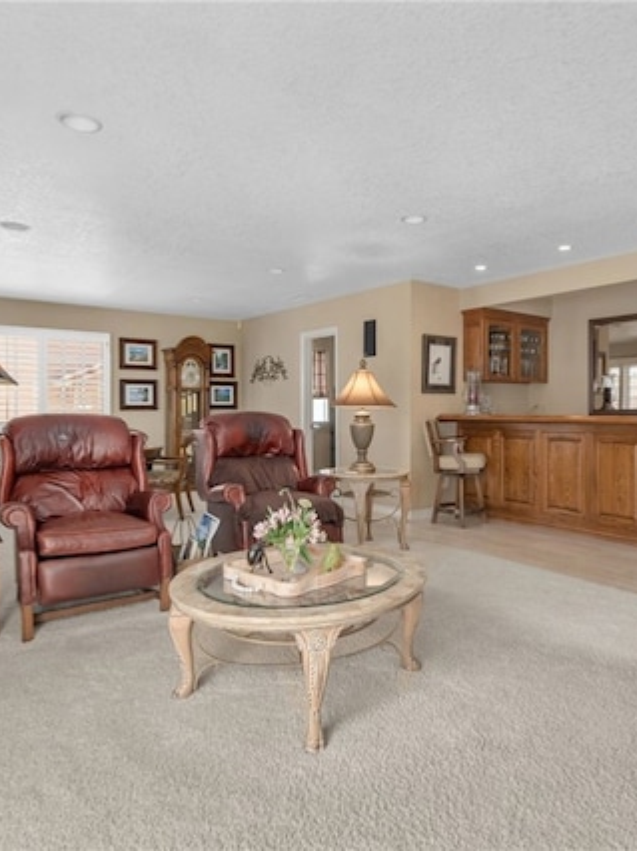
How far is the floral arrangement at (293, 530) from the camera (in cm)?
240.6
